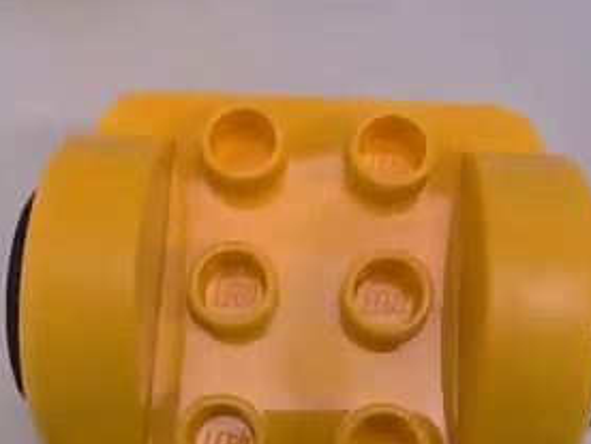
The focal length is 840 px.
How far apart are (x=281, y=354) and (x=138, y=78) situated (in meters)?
0.051

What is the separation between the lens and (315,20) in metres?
0.122

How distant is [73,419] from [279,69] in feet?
0.194

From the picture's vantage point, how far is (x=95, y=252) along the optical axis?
0.255ft

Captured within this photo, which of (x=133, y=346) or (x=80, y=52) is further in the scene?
(x=80, y=52)

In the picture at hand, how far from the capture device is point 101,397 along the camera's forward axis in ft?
0.260

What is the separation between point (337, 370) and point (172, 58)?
0.055 metres

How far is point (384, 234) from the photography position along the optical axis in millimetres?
90

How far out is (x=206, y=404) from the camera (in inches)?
3.21

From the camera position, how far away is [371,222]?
0.091 meters

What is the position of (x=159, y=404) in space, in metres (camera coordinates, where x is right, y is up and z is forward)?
(-0.014, -0.019, 0.084)

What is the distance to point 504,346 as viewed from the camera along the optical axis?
77mm

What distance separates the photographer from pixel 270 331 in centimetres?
8.7

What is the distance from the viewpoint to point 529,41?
0.397ft

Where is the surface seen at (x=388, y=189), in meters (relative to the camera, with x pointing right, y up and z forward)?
(0.010, 0.003, 0.090)

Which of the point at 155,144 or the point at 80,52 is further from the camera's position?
the point at 80,52

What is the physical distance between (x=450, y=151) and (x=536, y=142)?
0.41 inches

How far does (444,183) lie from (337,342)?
0.021 meters

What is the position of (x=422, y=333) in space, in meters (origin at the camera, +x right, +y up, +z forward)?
(0.013, -0.012, 0.087)

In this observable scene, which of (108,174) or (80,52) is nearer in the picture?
(108,174)
